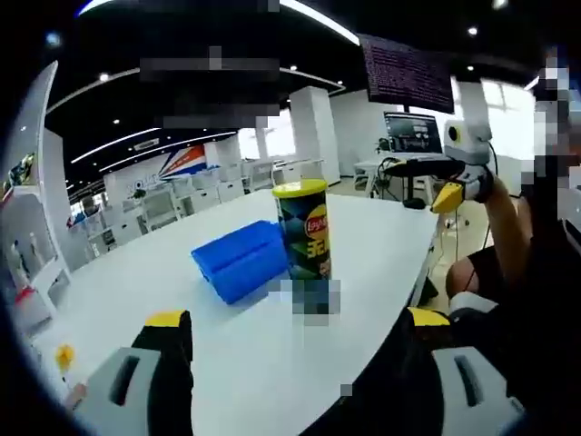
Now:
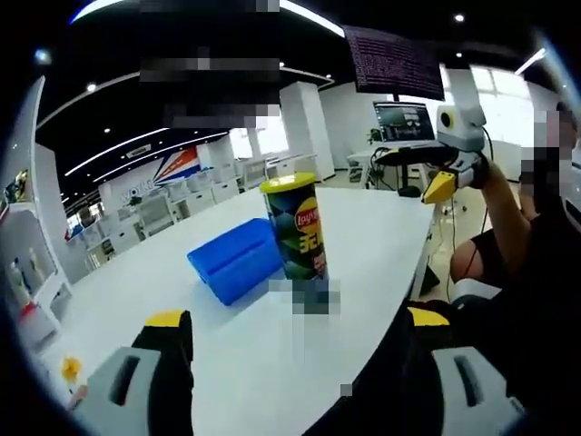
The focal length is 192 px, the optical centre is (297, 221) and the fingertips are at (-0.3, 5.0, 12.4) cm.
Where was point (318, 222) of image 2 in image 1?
[326, 229]
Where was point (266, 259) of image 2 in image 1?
[271, 261]
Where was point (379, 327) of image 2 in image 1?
[380, 332]
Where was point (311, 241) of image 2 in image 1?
[318, 247]
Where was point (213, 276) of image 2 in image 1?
[217, 275]
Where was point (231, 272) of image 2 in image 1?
[235, 271]
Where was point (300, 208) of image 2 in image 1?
[310, 214]
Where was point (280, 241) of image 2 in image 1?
[288, 245]
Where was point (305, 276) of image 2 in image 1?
[309, 279]
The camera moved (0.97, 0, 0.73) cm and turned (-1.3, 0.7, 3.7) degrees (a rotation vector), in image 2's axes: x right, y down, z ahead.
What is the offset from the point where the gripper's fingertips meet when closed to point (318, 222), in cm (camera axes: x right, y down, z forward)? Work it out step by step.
Same point in image 1: (326, 229)
Lens distortion: small
Corrected for the turn = (326, 229) rotated by (1.3, -0.7, -3.7) degrees = (324, 223)
Disparity in x = 324 - 318 = 6 px, too small to triangulate
Estimated depth ≈ 24.1 cm
Right of the camera = (x - centre x) · depth / focal length = (318 - 297) · 24.1 / 192 = 2.6 cm
Down from the camera = (y - centre y) · depth / focal length = (222 - 221) · 24.1 / 192 = 0.1 cm
From the fingertips = (right, down, depth) - fingertips = (2.6, 0.1, 24.1) - (-0.3, 5.0, 12.4) = (2.9, -4.9, 11.7) cm
If I closed now, would that point be between the fingertips? no
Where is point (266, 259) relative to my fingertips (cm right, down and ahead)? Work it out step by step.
Same point in image 1: (271, 261)
Lens distortion: small
Corrected for the turn = (271, 261) rotated by (1.3, -0.7, -3.7) degrees = (271, 258)
Disparity in x = 271 - 266 = 5 px, too small to triangulate
Estimated depth ≈ 38.1 cm
Right of the camera ≈ -6.2 cm
Down from the camera ≈ 7.7 cm
From the fingertips = (right, down, depth) - fingertips = (-6.2, 7.7, 38.1) - (-0.3, 5.0, 12.4) = (-5.9, 2.7, 25.7) cm
If I closed now, would that point be between the fingertips? no
